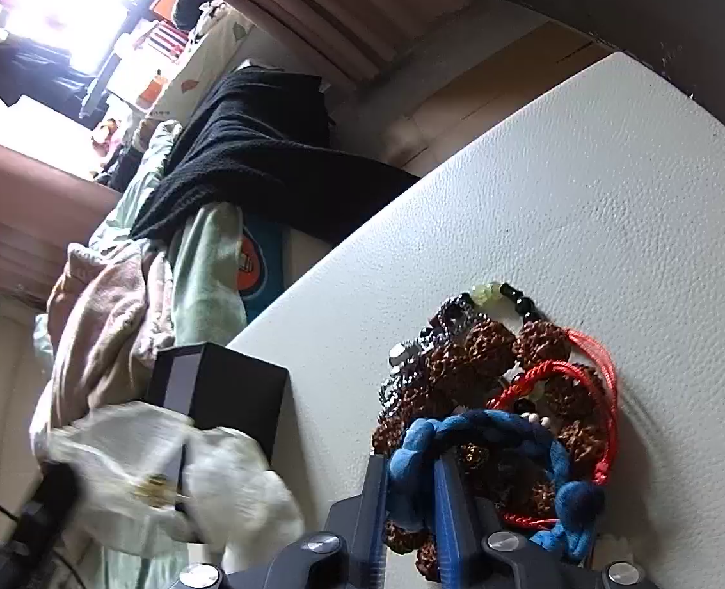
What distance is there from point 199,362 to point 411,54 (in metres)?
1.508

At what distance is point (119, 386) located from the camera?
44.4 centimetres

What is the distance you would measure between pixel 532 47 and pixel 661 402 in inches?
45.32

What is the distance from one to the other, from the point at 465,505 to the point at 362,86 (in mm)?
1561

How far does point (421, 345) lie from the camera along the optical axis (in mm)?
154

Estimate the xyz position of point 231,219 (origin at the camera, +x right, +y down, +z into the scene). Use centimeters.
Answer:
(-21.4, -12.8, 61.6)

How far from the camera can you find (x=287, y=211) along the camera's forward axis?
0.712 meters

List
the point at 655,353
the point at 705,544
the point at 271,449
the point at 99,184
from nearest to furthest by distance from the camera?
1. the point at 705,544
2. the point at 655,353
3. the point at 271,449
4. the point at 99,184

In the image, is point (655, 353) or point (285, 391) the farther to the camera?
point (285, 391)

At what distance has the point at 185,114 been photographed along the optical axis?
1.413 metres

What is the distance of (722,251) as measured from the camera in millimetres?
93

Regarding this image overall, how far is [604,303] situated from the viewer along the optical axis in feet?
0.400

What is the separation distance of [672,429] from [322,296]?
20.2 cm

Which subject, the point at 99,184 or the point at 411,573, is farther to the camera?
the point at 99,184

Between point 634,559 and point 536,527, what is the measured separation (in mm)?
37

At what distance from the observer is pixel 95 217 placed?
5.130 feet

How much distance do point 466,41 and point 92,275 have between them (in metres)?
1.266

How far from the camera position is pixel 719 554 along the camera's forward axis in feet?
0.193

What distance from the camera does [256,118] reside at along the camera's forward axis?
0.877m

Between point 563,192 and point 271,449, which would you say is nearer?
point 563,192

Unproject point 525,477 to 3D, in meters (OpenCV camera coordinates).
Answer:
(0.051, 0.056, 0.107)

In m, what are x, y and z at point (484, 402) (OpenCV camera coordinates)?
(0.042, 0.037, 0.128)

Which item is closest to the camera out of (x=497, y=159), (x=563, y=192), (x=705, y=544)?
(x=705, y=544)
